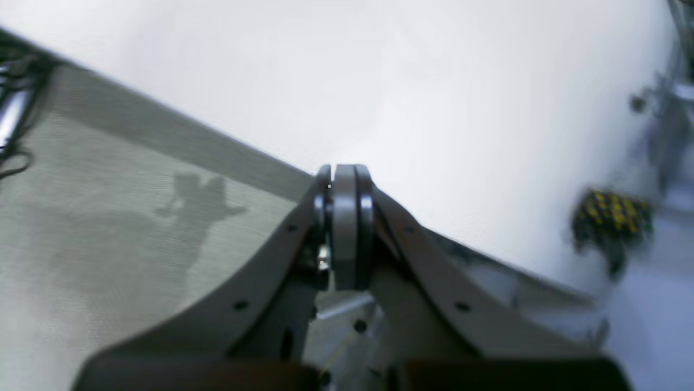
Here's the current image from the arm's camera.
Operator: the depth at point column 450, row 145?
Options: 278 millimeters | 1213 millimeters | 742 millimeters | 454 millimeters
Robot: 278 millimeters
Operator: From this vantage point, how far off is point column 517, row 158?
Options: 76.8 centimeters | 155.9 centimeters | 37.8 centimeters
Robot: 37.8 centimeters
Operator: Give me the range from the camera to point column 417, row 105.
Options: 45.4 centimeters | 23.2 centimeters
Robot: 23.2 centimeters
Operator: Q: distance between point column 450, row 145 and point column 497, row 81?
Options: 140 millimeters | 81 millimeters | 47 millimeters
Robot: 81 millimeters
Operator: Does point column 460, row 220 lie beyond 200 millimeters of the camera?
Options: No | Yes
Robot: Yes
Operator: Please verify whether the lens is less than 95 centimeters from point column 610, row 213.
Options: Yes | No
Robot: Yes
